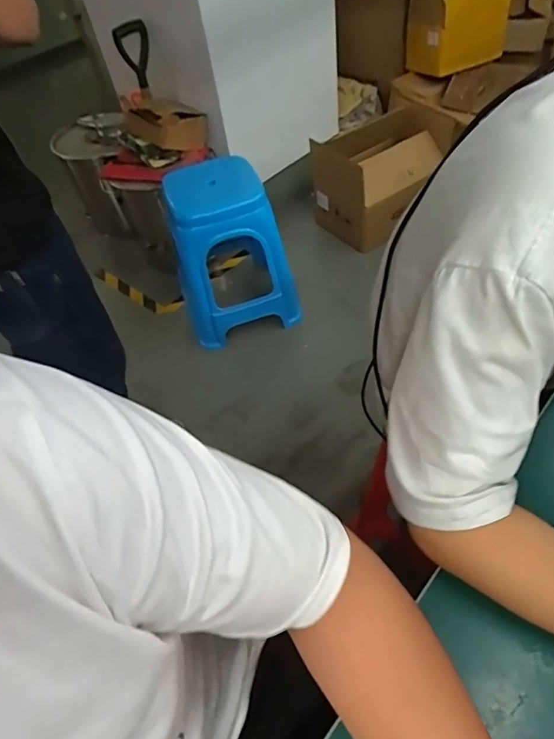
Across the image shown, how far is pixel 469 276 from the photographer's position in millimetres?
325

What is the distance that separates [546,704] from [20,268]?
851 mm

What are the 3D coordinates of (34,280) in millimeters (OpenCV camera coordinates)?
(-381, -136, 798)

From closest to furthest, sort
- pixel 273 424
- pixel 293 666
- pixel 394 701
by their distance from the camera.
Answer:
pixel 394 701
pixel 293 666
pixel 273 424

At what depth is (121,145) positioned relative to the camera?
194.7 cm

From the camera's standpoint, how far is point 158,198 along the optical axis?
1793mm

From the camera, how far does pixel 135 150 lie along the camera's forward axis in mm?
1865

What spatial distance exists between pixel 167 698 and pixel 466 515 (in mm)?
246

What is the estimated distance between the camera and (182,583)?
227 millimetres

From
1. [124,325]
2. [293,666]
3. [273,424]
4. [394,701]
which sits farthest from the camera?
[124,325]

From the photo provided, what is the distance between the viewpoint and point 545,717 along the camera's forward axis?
33.4cm

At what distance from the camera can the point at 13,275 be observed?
78.1cm

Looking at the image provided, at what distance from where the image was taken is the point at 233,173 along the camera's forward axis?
1480 millimetres

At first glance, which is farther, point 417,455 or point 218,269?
point 218,269

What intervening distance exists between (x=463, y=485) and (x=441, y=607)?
126mm

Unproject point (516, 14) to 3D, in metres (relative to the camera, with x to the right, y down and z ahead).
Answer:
(1.049, -1.531, 2.136)

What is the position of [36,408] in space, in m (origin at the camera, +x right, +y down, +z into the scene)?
(-0.088, 0.015, 0.181)

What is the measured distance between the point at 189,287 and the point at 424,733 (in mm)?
1420

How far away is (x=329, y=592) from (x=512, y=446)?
7.32 inches

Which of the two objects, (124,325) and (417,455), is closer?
(417,455)

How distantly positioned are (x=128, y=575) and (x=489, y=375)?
10.55 inches

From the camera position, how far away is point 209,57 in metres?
1.569

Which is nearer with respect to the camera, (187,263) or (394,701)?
(394,701)
